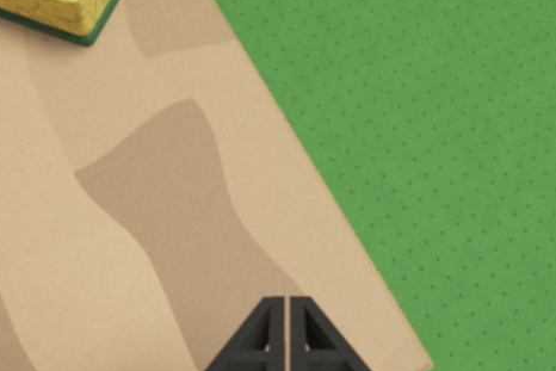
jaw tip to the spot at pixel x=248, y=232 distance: 7 cm.
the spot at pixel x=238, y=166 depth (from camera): 19 cm.
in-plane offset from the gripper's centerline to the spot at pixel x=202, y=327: 2 cm to the left, 4 cm down.
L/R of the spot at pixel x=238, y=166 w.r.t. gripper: Left.
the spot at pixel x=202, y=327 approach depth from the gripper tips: 5 cm.
